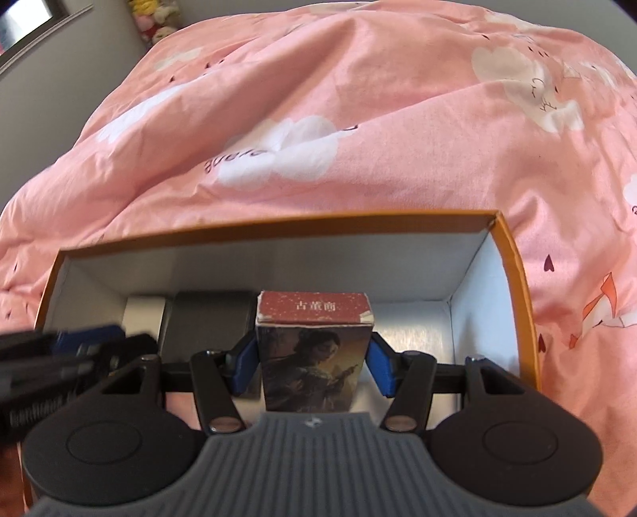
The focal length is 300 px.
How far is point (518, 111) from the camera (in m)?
0.227
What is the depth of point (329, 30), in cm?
24.8
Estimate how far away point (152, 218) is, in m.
0.285
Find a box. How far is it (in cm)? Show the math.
Position in the image: (313, 338)
Edge pixels: (259, 351), (365, 353)
Apparent span = √((365 - 259)² + (353 - 351)²) = 106 px
Real span ≈ 4.5 cm
Depth = focal length × real span / apparent span = 300 × 4.5 / 106 = 12.7 cm
